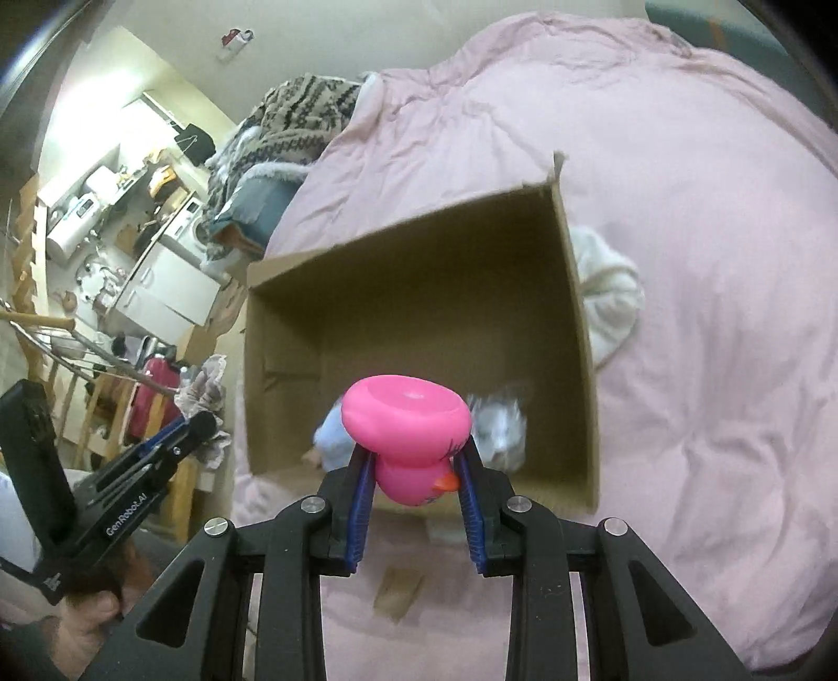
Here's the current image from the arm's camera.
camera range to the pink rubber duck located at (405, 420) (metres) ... 0.098
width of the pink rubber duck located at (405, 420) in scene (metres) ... 0.034
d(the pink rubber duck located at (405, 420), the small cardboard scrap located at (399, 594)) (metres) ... 0.211
